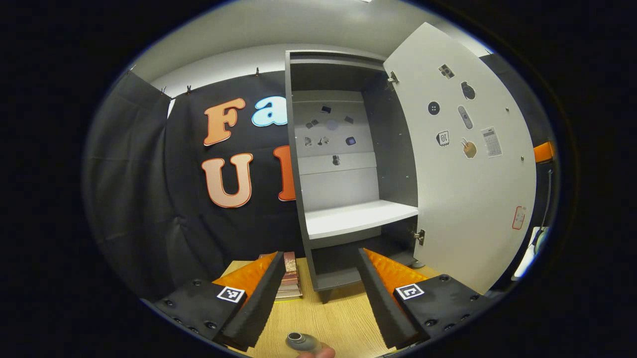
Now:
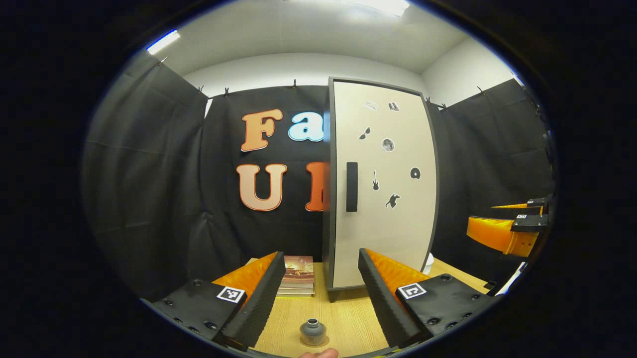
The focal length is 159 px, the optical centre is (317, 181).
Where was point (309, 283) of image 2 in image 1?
[293, 284]
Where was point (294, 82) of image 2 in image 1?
[257, 70]
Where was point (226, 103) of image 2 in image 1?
[188, 100]
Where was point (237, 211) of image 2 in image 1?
[209, 211]
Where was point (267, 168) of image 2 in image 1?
[233, 159]
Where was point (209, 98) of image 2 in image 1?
[172, 98]
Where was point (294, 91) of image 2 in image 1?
[257, 78]
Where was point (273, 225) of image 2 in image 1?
[247, 223]
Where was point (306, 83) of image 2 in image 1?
[270, 69]
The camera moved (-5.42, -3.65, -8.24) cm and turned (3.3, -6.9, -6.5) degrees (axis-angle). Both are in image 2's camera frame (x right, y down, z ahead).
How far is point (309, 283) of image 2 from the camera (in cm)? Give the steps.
In image 1: (293, 284)
Lens distortion: too large to triangulate
Depth ≈ 48.8 cm
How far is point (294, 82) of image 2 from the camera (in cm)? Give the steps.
In image 1: (257, 70)
Lens distortion: too large to triangulate
Depth ≈ 97.7 cm
